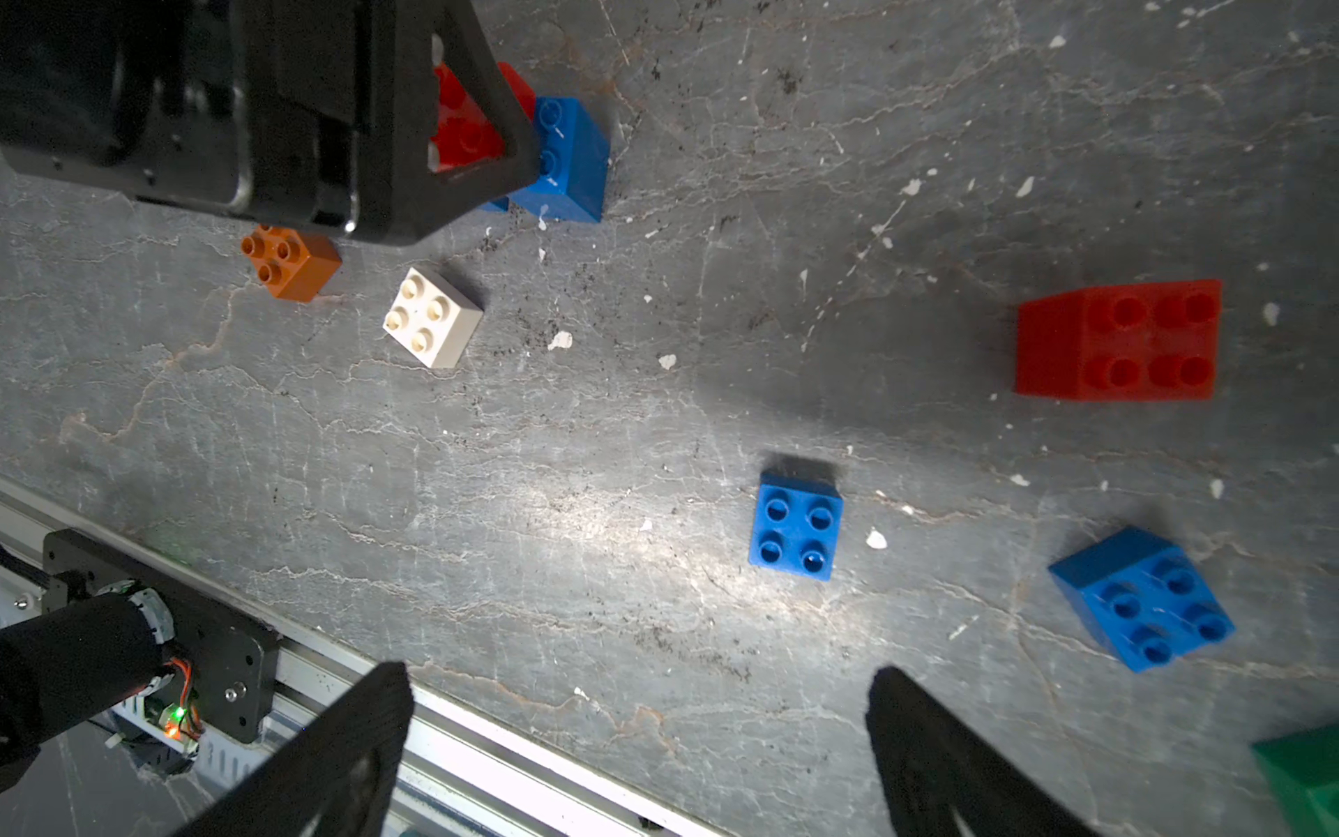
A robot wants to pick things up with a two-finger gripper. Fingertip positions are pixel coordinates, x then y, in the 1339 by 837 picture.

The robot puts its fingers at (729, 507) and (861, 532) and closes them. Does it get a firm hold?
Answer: Yes

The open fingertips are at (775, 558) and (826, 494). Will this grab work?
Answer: No

